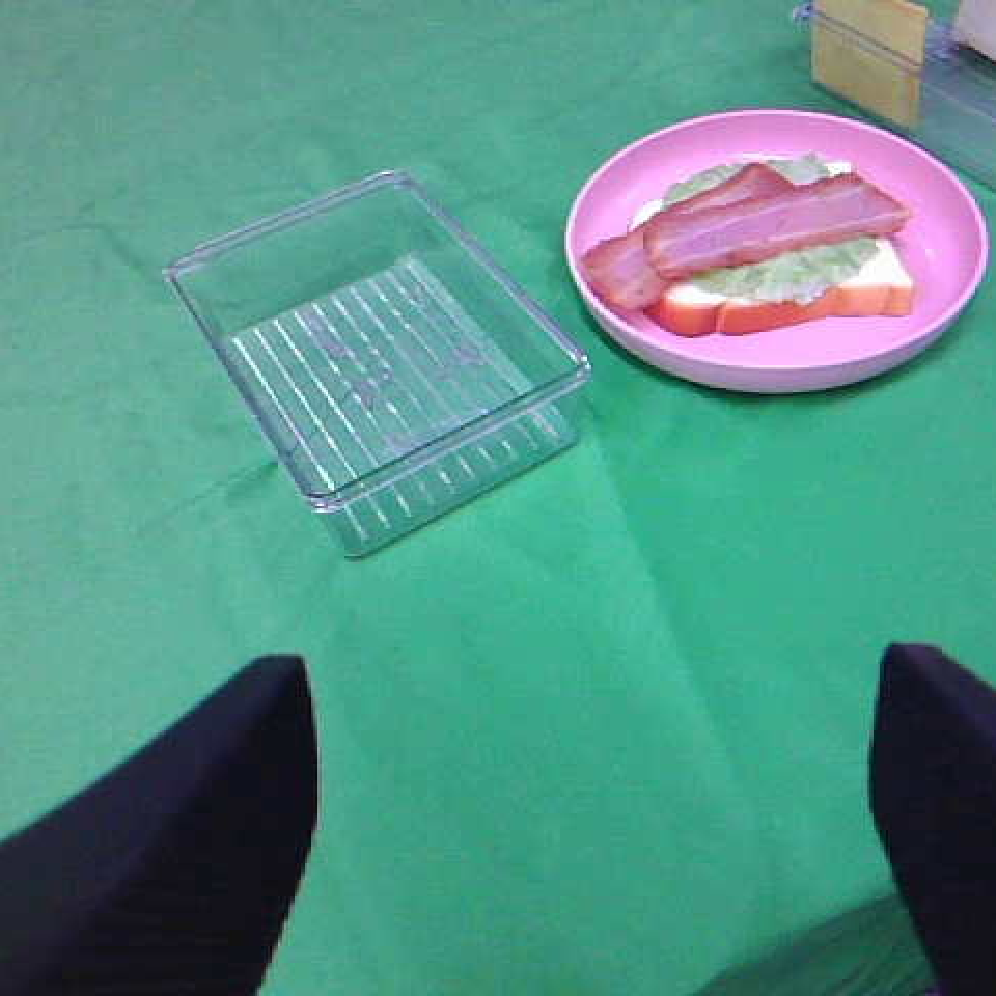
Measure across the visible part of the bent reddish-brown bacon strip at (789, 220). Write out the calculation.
Physical span ≈ 13.5 cm
Edges: (644, 252), (893, 198)
Span in the image = √((893 - 644)² + (252 - 198)²) = 255 px
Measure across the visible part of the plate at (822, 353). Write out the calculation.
Physical span ≈ 20.7 cm
Edges: (567, 252), (986, 252)
Span in the image = 986 - 567 = 419 px
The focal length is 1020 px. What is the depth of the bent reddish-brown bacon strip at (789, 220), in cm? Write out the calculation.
Depth = focal length × physical span / span in the image = 1020 × 13.5 / 255 = 54.0 cm
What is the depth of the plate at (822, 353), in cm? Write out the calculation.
Depth = focal length × physical span / span in the image = 1020 × 20.7 / 419 = 50.4 cm
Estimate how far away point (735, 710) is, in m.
0.387
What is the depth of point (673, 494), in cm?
45.5
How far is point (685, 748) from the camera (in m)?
0.378
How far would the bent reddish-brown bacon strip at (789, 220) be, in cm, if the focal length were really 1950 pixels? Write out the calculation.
Depth = focal length × physical span / span in the image = 1950 × 13.5 / 255 = 103.2 cm
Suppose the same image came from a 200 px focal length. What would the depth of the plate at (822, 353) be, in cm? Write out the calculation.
Depth = focal length × physical span / span in the image = 200 × 20.7 / 419 = 9.9 cm
